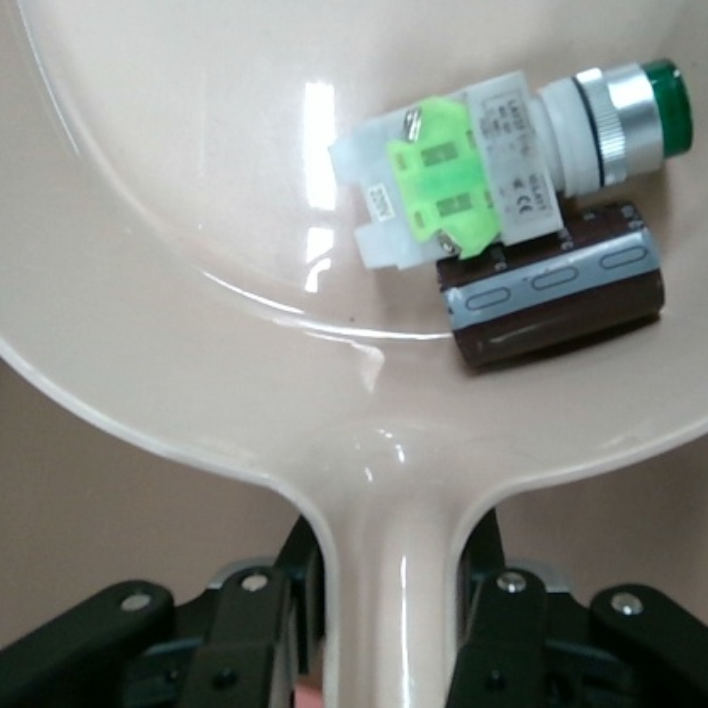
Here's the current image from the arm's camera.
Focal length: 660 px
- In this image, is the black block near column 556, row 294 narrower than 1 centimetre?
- No
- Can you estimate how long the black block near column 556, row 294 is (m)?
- 0.057 metres
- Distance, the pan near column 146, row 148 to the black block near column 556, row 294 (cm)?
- 11.9 centimetres
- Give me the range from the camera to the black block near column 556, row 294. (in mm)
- 178 millimetres
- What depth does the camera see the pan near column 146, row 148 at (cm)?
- 18.0 centimetres
